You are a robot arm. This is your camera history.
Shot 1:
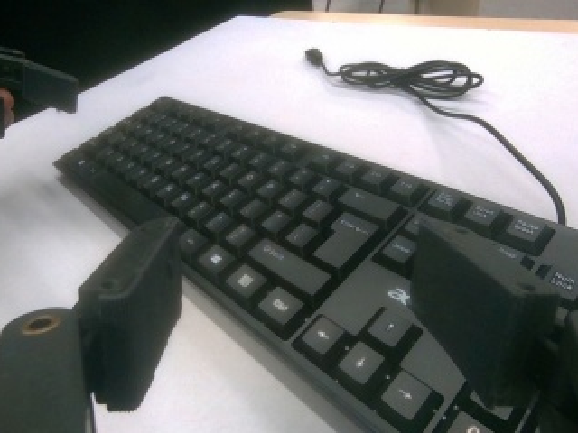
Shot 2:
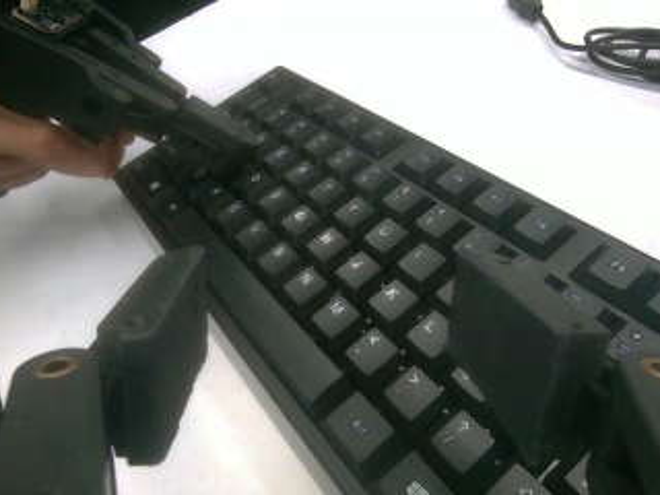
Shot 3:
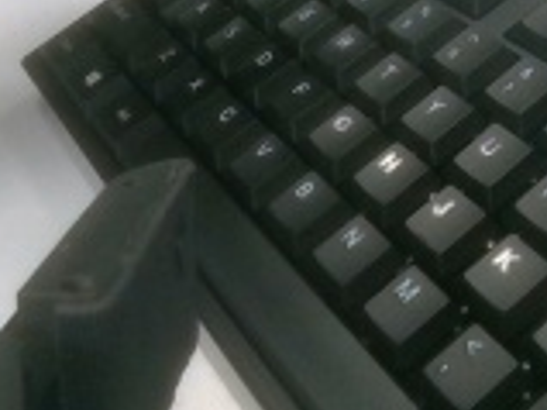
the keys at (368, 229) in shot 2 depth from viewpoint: 18.9cm.
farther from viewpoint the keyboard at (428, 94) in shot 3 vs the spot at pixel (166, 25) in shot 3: The spot at pixel (166, 25) in shot 3.
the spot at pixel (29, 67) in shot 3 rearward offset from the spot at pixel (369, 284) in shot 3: 9.6cm.
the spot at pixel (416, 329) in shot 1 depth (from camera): 16.0cm.
